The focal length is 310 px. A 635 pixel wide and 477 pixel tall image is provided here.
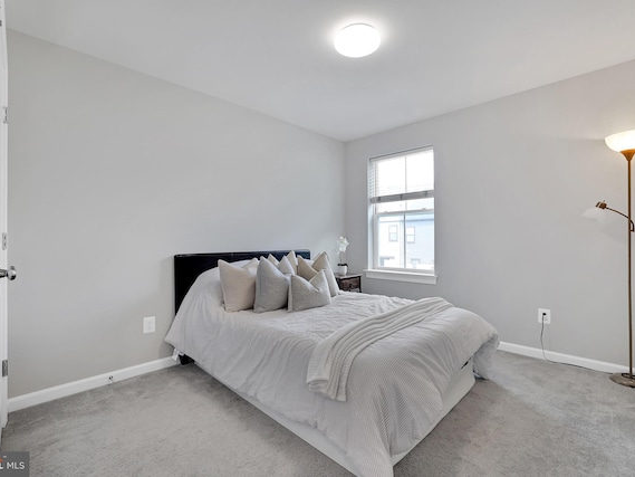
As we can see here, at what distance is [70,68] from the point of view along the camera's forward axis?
2309 mm

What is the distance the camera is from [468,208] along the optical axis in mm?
3491

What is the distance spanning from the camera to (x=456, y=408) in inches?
83.4

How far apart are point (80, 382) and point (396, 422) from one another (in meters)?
2.34

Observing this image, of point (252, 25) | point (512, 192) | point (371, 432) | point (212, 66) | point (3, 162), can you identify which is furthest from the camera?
point (512, 192)

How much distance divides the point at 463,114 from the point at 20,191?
13.4ft

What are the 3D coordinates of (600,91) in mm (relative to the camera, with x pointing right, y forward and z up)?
(2439, 2733, 1269)

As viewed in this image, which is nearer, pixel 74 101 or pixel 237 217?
pixel 74 101

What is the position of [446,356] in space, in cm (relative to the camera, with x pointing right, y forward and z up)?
(75, 182, -69)

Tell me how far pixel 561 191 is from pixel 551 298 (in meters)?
1.01

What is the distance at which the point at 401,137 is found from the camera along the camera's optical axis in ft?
13.2

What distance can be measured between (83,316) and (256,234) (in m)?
1.73

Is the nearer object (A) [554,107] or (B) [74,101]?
(B) [74,101]

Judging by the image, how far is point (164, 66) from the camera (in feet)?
8.45

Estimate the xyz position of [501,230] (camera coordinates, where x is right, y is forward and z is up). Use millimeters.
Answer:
(1912, 3271, 80)

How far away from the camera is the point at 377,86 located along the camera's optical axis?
9.72ft

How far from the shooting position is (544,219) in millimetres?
3022

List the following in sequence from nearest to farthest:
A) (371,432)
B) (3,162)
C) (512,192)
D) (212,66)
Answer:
(371,432)
(3,162)
(212,66)
(512,192)

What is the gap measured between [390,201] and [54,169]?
3522mm

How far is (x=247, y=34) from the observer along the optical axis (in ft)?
7.15

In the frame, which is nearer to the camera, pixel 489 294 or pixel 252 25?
pixel 252 25

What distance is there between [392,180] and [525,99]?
5.32ft

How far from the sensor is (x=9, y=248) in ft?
6.64
